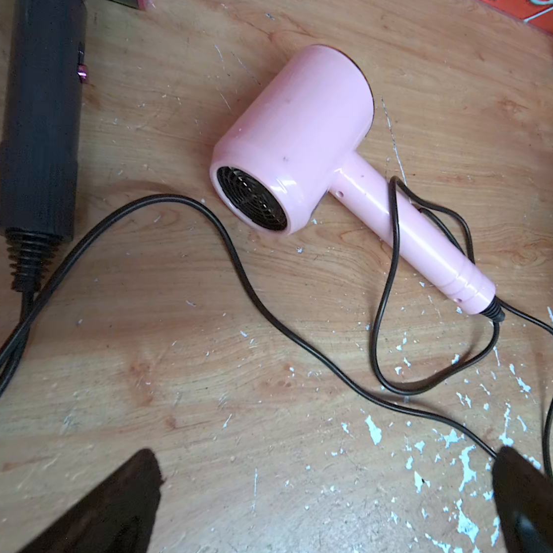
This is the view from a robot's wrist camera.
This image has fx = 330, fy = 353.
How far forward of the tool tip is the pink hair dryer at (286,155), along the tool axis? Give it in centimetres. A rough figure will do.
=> 14 cm
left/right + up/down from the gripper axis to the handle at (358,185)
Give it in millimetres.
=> Right 26 mm / up 35 mm
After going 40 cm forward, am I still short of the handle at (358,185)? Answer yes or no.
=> No
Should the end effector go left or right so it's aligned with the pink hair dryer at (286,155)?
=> Left
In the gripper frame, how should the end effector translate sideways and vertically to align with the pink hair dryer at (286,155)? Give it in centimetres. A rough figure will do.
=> Left 2 cm / up 6 cm
